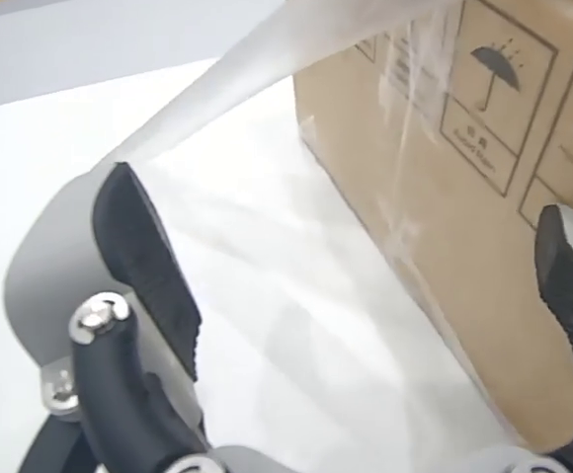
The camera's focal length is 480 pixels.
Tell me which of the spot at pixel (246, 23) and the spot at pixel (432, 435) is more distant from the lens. the spot at pixel (246, 23)
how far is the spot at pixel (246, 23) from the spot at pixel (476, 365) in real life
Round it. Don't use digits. sixty-five inches
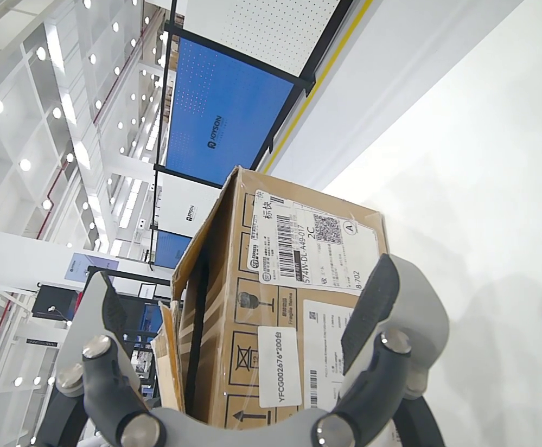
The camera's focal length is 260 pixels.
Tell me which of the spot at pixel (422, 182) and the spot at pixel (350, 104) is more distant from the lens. the spot at pixel (350, 104)
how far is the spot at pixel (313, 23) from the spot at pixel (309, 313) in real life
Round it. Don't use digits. eighty-nine inches
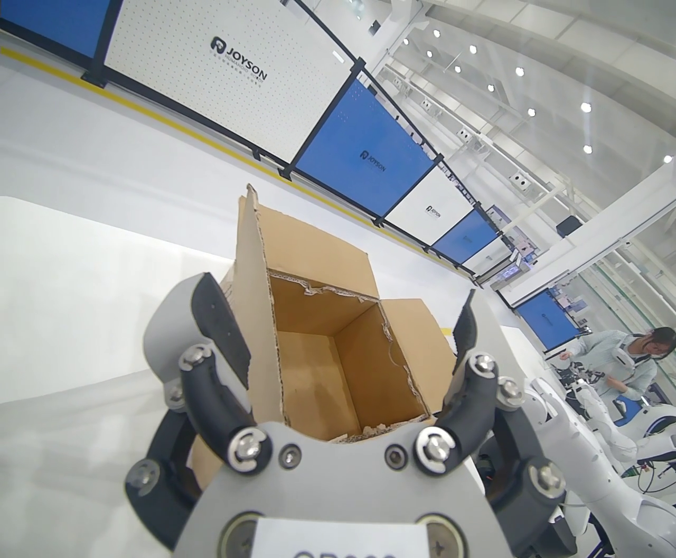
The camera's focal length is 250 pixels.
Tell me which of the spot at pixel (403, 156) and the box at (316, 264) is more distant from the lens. the spot at pixel (403, 156)
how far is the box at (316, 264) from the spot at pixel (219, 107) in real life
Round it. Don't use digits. eighty-four inches
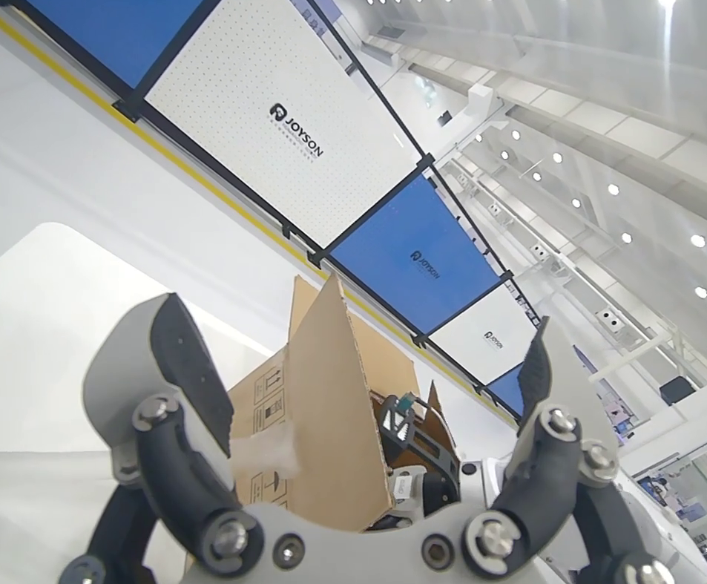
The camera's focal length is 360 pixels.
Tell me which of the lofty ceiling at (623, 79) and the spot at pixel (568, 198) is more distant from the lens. the spot at pixel (568, 198)
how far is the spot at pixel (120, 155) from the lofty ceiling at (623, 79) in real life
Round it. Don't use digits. three hundred seventy inches
